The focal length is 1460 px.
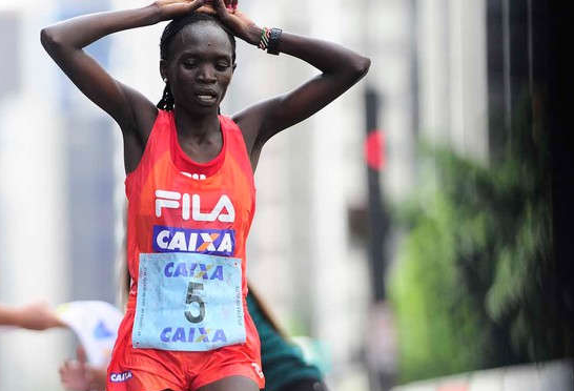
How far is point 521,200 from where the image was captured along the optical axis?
21.7 m

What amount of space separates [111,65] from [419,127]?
18.4 meters

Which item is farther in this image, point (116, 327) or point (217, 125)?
point (116, 327)

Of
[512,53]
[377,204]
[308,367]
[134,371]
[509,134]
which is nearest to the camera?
[134,371]

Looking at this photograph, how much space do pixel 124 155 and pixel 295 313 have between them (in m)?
73.8

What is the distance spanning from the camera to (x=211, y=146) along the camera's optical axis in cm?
375

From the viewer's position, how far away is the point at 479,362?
24996 mm

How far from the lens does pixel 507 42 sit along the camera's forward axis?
47381mm

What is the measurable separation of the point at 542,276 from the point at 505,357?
16556 millimetres

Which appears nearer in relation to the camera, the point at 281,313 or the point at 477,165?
the point at 477,165

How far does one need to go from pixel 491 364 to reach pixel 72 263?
5777 cm

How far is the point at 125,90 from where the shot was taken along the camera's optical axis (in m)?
3.74

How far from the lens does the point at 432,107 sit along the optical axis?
219 feet

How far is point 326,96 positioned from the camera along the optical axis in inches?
152

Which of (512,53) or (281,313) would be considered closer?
(512,53)

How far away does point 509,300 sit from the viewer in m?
22.1

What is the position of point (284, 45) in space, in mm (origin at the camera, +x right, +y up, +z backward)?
(-7, 386, -3764)

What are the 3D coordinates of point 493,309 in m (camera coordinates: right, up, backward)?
(3.13, -1.73, -22.18)

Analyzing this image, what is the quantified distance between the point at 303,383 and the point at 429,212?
24.3 metres

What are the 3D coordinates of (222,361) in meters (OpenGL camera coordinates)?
(-0.16, -0.41, -3.61)

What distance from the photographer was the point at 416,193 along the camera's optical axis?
29.6 metres

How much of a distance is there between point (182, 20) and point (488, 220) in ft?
65.2

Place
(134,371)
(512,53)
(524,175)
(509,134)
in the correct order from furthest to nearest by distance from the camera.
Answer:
(512,53)
(509,134)
(524,175)
(134,371)
